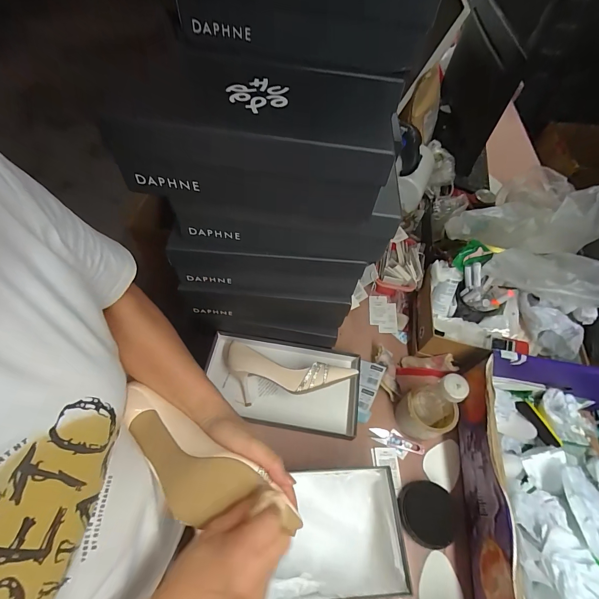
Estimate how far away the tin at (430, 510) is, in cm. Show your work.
Edges: (427, 480), (427, 549)
Physical size across the line of sight ≈ 11.5 cm
Size in pixels = 549 - 480 = 69 px
Focal length ≈ 330 px
Distance = focal length * physical size / size in pixels = 330 * 11.5 / 69 = 55.0 cm
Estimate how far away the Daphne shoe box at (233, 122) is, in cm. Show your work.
Edges: (100, 116), (395, 162)
Physical size across the line of sight ≈ 37.4 cm
Size in pixels = sqrt((395 - 100)^2 + (162 - 116)^2) = 299 px
Distance = focal length * physical size / size in pixels = 330 * 37.4 / 299 = 41.3 cm
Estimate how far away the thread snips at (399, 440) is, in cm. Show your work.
Edges: (371, 435), (424, 450)
Physical size across the line of sight ≈ 10.6 cm
Size in pixels = sqrt((424 - 371)^2 + (450 - 435)^2) = 55 px
Distance = focal length * physical size / size in pixels = 330 * 10.6 / 55 = 63.6 cm
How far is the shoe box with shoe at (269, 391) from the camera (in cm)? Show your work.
Edges: (205, 368), (358, 394)
Physical size across the line of sight ≈ 30.0 cm
Size in pixels = sqrt((358 - 205)^2 + (394 - 368)^2) = 155 px
Distance = focal length * physical size / size in pixels = 330 * 30.0 / 155 = 63.9 cm
